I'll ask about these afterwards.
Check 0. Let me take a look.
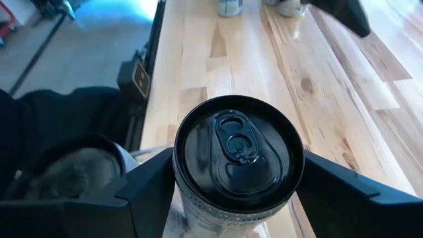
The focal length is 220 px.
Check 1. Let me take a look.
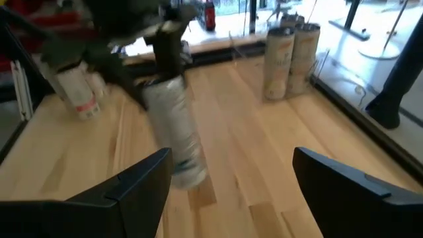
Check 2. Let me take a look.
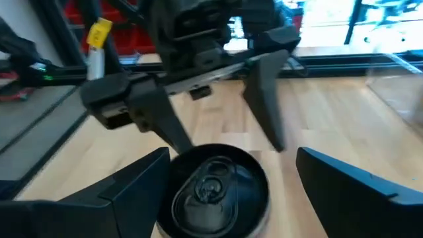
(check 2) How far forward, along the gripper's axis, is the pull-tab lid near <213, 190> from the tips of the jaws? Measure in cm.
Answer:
1.2 centimeters
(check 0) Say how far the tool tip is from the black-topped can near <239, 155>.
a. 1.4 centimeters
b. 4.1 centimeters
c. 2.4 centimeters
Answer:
c
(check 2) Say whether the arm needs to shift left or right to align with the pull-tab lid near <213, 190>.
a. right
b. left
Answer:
b
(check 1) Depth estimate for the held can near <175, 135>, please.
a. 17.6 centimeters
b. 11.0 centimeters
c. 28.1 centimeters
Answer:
c
